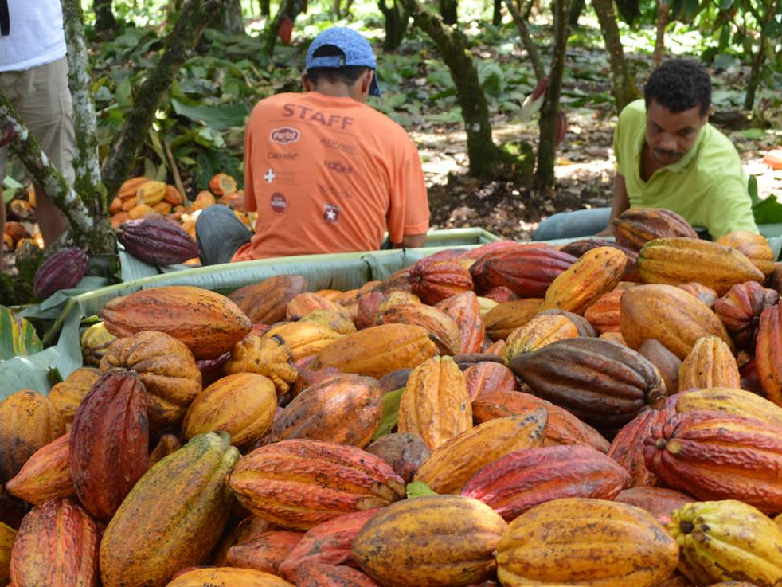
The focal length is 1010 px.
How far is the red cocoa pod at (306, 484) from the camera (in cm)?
132.0
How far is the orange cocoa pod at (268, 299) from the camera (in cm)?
243.9
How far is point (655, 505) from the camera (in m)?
1.280
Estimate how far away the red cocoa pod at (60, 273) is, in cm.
278.1
